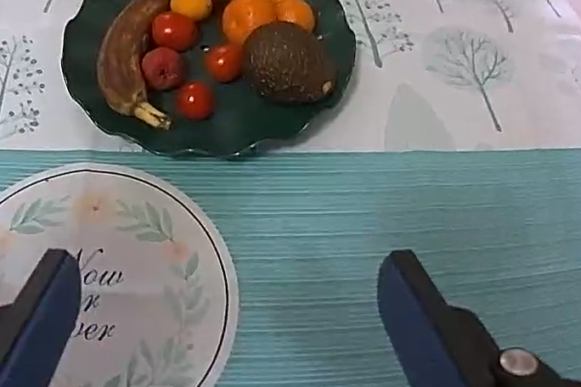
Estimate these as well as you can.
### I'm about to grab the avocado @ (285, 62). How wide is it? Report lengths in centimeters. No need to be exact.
about 7 cm

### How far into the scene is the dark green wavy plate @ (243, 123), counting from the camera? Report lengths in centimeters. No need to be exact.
about 38 cm

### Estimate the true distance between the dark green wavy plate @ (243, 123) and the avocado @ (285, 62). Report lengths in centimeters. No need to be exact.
about 6 cm

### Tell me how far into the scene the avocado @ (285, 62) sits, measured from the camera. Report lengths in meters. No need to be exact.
about 0.36 m

